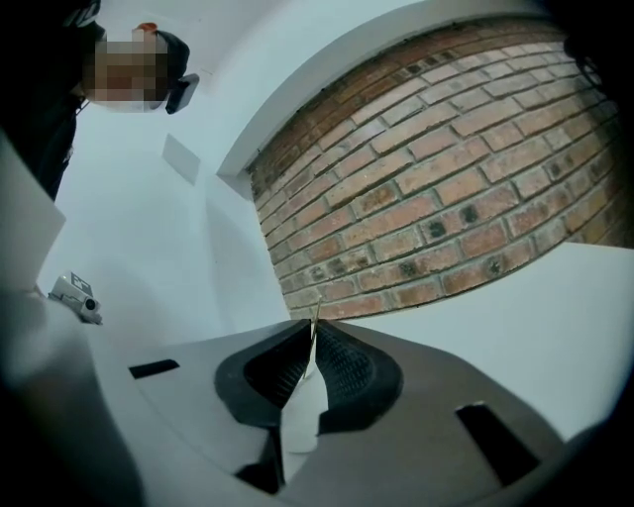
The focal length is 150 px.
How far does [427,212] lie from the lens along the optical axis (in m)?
0.27

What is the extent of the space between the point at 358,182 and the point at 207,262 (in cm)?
49.6

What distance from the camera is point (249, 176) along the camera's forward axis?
0.61 m

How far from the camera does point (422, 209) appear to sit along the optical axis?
270mm

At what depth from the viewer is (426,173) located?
0.843 feet

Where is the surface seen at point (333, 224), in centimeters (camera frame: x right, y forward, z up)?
(4.3, 39.2, 6.3)

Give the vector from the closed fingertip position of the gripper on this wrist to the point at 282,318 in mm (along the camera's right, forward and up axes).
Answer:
(-114, 384, -195)

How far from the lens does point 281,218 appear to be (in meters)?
0.50

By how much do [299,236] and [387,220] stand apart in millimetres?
259

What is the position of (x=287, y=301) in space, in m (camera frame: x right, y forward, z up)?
(-0.105, 0.511, -0.192)

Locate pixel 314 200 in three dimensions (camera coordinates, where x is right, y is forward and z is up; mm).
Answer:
(-8, 422, 137)

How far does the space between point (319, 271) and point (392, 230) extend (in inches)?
8.90

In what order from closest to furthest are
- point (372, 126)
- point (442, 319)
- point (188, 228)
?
point (442, 319)
point (372, 126)
point (188, 228)

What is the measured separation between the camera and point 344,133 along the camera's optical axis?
1.155ft

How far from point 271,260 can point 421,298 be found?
482 millimetres

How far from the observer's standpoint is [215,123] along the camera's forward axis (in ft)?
1.60

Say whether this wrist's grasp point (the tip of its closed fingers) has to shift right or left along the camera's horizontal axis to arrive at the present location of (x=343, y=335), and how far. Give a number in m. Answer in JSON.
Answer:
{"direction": "right", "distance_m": 0.022}

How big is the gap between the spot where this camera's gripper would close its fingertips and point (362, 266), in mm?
274

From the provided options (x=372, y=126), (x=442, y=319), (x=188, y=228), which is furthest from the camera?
(x=188, y=228)

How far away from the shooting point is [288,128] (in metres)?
0.46

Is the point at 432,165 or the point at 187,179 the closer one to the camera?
the point at 432,165

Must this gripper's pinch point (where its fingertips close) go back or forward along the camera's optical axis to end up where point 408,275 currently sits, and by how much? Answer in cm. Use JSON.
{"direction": "forward", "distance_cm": 18.7}

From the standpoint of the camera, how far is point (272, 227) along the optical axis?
1.740 ft

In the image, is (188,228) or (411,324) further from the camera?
(188,228)

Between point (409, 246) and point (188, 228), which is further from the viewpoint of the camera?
point (188, 228)

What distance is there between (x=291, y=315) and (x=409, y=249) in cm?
43.1

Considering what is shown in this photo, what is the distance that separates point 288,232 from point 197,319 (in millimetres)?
386
